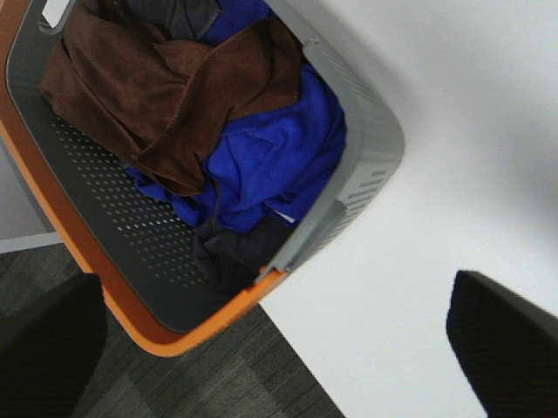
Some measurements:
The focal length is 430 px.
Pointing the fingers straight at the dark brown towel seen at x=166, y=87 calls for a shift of 10.7 cm left and 1.4 cm up.
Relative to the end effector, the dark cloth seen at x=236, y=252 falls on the left.
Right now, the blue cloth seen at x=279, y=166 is 28.3 cm from the gripper tips.
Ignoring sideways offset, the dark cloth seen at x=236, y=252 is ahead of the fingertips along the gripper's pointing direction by 28.3 cm.
